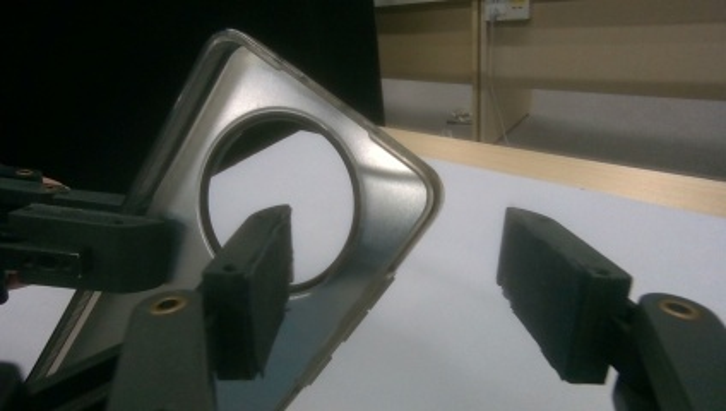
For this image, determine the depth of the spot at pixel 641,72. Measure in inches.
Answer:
50.0 in
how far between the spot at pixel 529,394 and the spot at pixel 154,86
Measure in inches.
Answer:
36.6 in
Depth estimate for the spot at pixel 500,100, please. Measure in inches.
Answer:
69.2 in
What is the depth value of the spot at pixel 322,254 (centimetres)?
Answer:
31.5 cm
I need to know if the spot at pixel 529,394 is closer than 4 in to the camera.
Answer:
nope
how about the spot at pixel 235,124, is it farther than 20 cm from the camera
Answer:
nope
